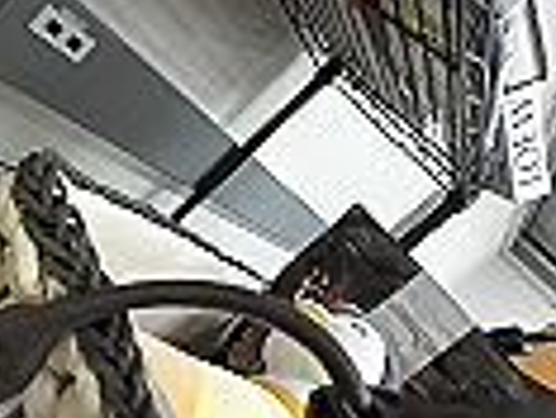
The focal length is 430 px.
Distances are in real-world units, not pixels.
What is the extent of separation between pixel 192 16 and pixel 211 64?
8.8 cm

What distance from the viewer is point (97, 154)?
0.69 meters

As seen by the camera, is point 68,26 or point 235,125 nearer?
point 68,26

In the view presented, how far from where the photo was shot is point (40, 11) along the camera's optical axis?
453 millimetres

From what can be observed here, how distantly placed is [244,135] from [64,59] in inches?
15.82

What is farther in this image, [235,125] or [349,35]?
[235,125]

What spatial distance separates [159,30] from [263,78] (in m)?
0.23

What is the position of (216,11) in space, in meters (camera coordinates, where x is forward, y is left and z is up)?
(0.632, 0.091, 0.291)

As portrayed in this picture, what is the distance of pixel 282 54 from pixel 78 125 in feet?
1.23

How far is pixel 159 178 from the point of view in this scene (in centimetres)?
81.6

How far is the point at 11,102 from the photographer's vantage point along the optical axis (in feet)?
1.82

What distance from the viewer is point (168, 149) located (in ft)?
2.34

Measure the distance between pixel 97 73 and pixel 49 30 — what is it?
7.7 centimetres

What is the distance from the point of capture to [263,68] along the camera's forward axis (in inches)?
30.07

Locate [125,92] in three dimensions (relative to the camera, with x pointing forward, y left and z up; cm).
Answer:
(58.4, 20.9, 16.0)

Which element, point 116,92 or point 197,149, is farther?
point 197,149

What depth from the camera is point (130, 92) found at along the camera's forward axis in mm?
588

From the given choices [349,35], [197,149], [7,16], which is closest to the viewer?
[7,16]

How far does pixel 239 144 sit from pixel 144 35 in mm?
314

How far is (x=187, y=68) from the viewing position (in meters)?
0.67

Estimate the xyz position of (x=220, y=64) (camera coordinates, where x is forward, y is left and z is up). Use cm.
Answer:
(70.4, 9.4, 23.8)

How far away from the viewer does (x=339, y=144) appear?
1048 millimetres

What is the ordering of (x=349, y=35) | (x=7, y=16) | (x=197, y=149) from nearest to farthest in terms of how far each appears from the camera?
(x=7, y=16) → (x=349, y=35) → (x=197, y=149)
